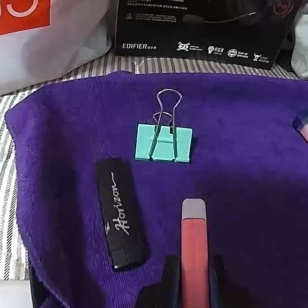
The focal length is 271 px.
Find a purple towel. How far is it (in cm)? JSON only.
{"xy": [263, 206], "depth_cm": 20.3}
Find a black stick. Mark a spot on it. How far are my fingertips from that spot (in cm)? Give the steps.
Where the fingertips would meet: pixel (192, 264), depth ≈ 13.1 cm
Black stick: pixel (122, 212), depth ≈ 16.4 cm
Ahead = object depth - fingertip depth = 16.4 - 13.1 = 3.3 cm
Right of the fingertips ≈ -4.3 cm
Down from the fingertips ≈ -2.3 cm
Distance = sqrt(ahead^2 + right^2 + down^2) = sqrt(3.3^2 + (-4.3)^2 + (-2.3)^2) = 5.9 cm
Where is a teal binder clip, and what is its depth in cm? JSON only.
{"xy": [164, 144], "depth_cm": 19.9}
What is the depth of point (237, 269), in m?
0.171
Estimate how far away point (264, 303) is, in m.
0.161
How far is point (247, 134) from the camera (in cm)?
24.1
